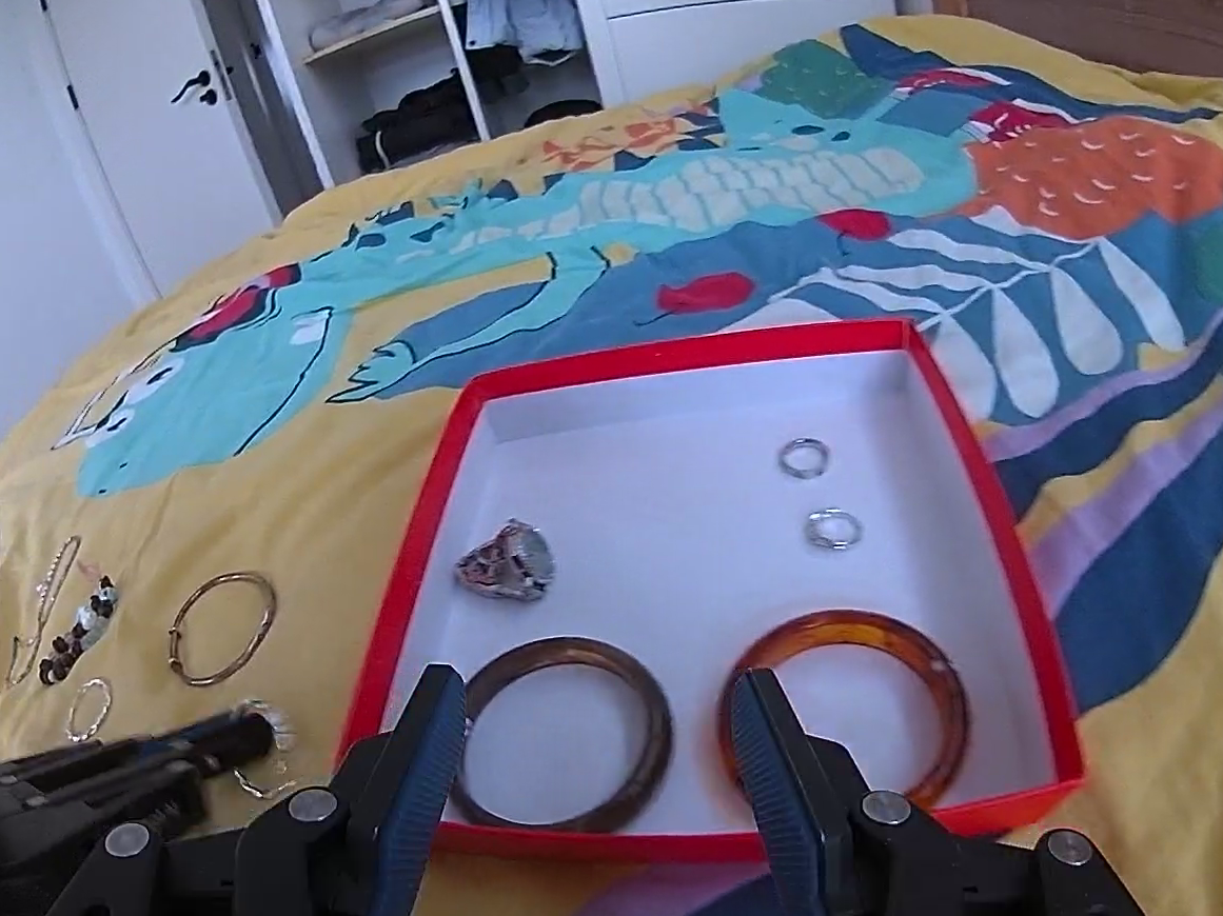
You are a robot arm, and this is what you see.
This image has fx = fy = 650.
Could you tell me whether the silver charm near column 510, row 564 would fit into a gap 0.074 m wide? yes
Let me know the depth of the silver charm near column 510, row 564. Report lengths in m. approx. 0.24 m
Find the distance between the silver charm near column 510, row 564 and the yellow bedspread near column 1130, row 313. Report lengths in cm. approx. 35 cm
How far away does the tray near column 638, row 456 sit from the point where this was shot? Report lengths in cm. approx. 29 cm
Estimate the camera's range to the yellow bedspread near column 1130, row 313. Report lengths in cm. approx. 26 cm
